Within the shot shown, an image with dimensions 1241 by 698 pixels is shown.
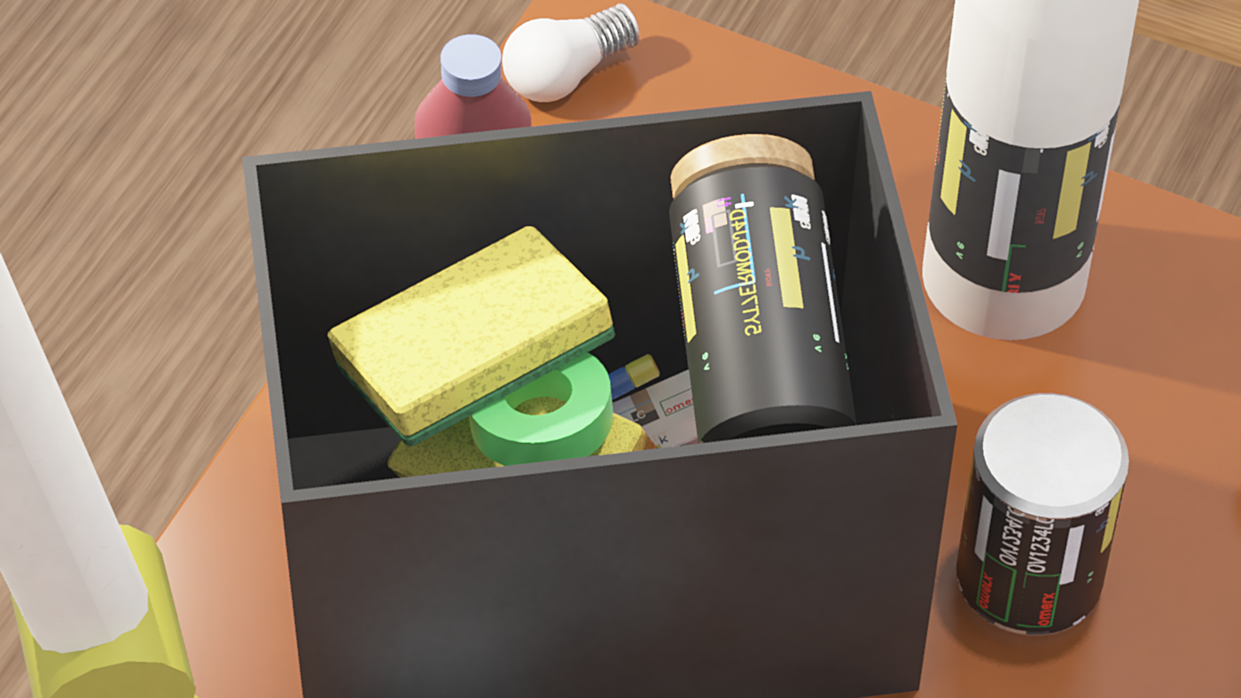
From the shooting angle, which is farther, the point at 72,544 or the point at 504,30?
the point at 504,30

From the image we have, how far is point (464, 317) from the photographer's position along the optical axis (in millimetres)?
1662

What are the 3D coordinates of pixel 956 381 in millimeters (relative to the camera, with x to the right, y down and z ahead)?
(176, 17, 1870)

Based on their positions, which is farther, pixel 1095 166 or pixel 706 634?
pixel 1095 166

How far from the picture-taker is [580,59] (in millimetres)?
1963

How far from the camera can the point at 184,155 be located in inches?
125.26

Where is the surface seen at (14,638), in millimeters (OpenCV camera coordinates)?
(-487, 233, 2867)

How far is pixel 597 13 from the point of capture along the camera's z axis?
1.986 meters

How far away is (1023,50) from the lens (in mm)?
1712

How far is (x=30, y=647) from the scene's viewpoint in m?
1.586

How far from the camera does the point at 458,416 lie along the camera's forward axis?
1.643m

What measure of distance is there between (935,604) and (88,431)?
4.442 feet

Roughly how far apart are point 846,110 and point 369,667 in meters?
0.348

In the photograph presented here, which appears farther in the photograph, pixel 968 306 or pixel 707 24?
pixel 707 24

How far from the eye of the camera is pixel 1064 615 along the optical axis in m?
1.758

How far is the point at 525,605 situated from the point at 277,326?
0.218 meters

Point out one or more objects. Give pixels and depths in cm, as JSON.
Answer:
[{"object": "can", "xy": [1041, 513], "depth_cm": 168.8}, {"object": "sponge", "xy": [471, 335], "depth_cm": 165.2}]

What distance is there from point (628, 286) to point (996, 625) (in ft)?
0.818
